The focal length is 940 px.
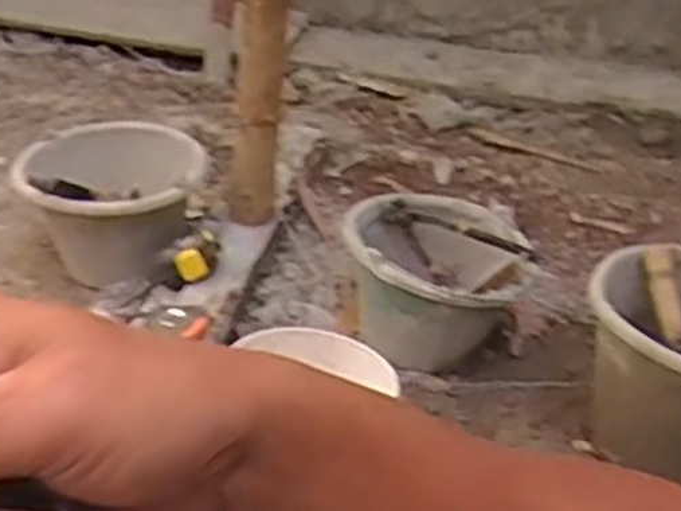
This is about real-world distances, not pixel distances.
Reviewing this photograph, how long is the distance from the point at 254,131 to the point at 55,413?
1.125 m

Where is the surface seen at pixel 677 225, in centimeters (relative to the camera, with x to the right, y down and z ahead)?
(67.4, -6.0, 187.2)

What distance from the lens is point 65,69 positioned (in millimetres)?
2173

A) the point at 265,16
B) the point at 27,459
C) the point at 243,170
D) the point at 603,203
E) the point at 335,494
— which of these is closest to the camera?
the point at 27,459

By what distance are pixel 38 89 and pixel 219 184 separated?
26.59 inches

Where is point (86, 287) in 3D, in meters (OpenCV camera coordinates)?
(-0.359, 0.045, 1.332)

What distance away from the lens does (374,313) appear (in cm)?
121.4

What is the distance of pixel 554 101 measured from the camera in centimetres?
249.3

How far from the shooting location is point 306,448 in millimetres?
291

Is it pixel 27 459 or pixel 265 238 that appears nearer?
pixel 27 459

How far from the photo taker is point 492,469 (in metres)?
0.319

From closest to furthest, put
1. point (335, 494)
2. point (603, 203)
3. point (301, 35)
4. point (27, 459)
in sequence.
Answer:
point (27, 459) → point (335, 494) → point (603, 203) → point (301, 35)

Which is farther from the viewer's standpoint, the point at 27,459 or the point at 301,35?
the point at 301,35

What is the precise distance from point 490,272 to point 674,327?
241mm

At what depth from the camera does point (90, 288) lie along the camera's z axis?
1.310 metres

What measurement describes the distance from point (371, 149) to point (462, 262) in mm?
691

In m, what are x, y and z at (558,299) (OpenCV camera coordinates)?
(0.330, 0.066, 1.423)

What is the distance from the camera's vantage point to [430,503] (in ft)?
1.025

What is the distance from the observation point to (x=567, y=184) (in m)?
2.007

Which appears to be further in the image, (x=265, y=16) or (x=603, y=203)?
(x=603, y=203)

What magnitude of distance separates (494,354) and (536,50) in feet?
5.983

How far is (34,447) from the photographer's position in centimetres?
23.6

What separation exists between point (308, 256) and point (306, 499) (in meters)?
1.164
